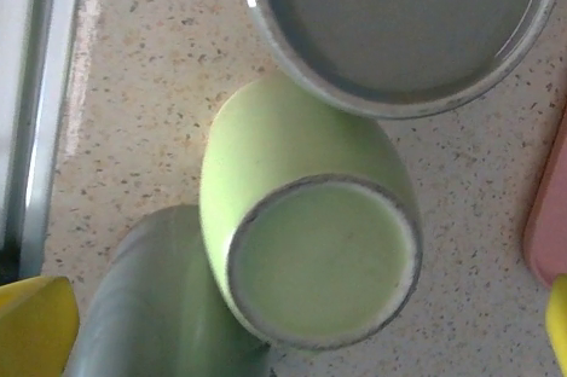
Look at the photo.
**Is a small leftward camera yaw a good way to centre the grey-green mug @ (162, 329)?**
yes

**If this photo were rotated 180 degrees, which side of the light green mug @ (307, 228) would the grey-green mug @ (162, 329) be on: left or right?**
right

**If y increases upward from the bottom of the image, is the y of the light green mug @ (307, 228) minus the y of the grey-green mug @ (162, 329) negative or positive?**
positive

